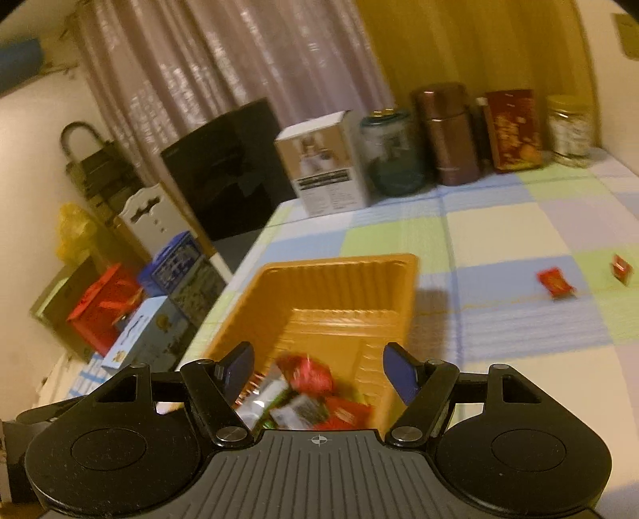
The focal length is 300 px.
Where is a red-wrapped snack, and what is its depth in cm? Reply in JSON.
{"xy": [551, 278], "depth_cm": 26.5}
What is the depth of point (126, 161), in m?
1.822
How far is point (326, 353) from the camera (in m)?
0.339
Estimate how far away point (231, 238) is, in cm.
99.4
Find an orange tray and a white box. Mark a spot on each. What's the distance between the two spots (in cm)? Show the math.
Orange tray: at (338, 310), depth ≈ 38.7 cm
White box: at (318, 152), depth ≈ 52.6 cm
Gap across the image ≈ 27.8 cm
Depth gap = 52.6 − 38.7 = 13.9 cm
Straight-line distance = √(gap across the image² + depth gap²) = √(27.8² + 13.9²) = 31.1 cm
